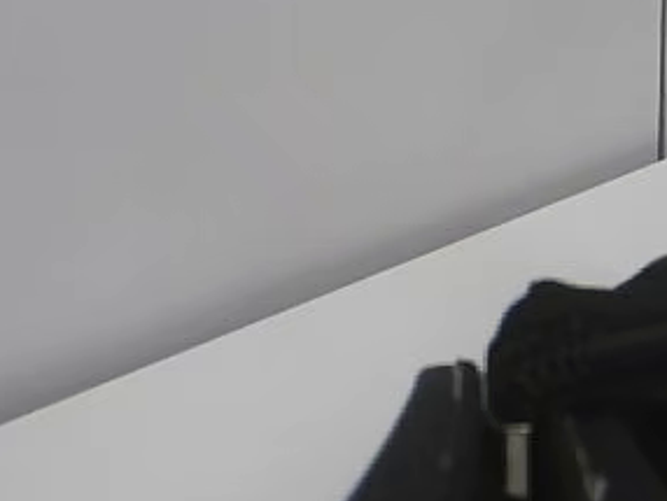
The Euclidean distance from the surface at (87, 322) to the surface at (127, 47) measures 13cm.
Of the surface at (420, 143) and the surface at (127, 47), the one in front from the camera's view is the surface at (127, 47).
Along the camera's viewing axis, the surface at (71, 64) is 46cm out.
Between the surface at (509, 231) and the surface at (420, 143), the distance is 7cm.
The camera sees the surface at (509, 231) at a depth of 57cm.
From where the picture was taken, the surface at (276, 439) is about 48cm away.
